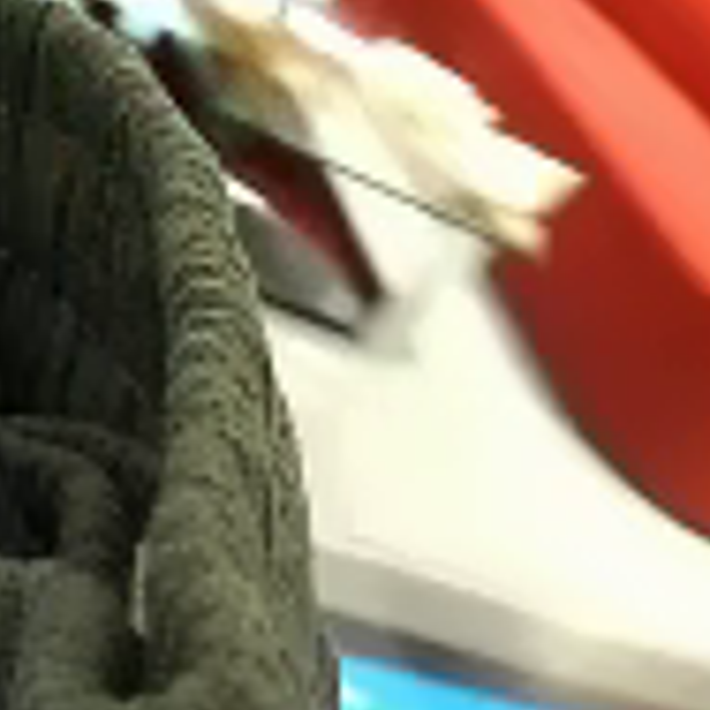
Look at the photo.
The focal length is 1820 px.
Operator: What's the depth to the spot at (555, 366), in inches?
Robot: 58.8 inches.
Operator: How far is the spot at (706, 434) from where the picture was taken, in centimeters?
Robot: 139.2 centimeters.
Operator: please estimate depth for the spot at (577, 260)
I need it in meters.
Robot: 1.492 meters.
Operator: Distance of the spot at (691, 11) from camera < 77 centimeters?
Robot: No.
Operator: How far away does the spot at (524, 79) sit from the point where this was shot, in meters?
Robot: 1.554 meters.
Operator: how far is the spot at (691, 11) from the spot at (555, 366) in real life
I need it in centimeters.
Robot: 44.5 centimeters.
